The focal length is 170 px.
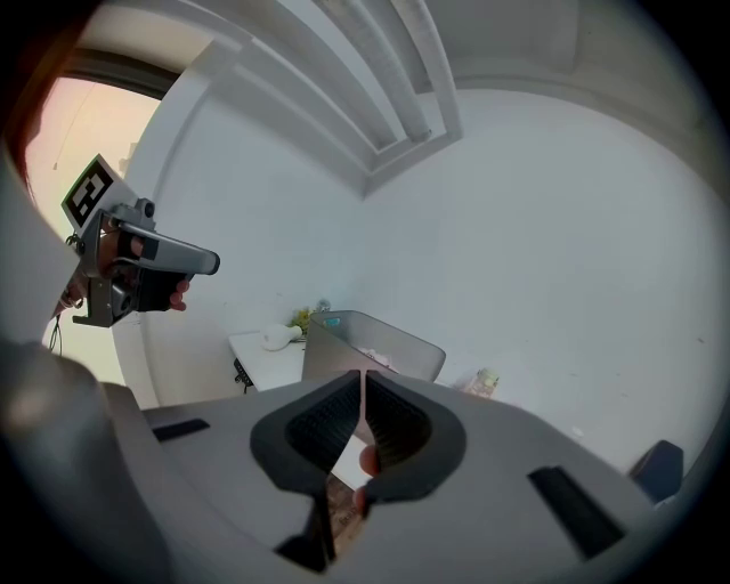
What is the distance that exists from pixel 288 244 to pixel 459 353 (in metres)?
0.893

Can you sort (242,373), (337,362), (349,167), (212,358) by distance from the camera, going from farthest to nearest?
(349,167)
(212,358)
(242,373)
(337,362)

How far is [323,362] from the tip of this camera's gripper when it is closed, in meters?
0.337

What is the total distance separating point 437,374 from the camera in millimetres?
454

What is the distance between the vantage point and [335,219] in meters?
0.889

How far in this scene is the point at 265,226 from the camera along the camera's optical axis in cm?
61.0

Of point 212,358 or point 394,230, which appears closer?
point 212,358

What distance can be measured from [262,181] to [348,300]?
731 mm

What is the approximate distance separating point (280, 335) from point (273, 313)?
0.560 ft

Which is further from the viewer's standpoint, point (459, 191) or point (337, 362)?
point (459, 191)

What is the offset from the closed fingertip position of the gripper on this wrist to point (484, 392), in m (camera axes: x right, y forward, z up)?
(0.416, 0.369, -0.310)

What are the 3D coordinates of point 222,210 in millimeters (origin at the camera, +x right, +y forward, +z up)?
(-501, 467, 274)

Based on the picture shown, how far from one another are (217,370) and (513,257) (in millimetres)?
1338

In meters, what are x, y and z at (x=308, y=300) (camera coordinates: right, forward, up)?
(-0.310, 0.890, -0.063)

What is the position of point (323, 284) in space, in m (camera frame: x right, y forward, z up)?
(-0.241, 0.943, 0.024)

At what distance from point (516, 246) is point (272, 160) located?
1.048 metres

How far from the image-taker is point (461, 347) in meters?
0.669

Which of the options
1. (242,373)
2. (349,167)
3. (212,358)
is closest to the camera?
(242,373)

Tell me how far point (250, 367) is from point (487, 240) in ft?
3.368

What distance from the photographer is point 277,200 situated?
0.614 m

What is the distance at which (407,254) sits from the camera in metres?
0.831

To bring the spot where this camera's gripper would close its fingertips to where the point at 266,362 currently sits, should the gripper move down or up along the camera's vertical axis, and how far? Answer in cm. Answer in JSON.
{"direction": "down", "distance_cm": 20.5}

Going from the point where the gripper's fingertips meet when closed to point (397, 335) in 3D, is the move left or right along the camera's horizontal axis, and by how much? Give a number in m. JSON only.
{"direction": "right", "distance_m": 0.112}

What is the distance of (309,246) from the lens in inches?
31.79

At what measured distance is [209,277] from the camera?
0.488m

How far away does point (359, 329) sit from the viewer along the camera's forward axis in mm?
648

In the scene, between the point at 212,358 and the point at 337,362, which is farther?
the point at 212,358
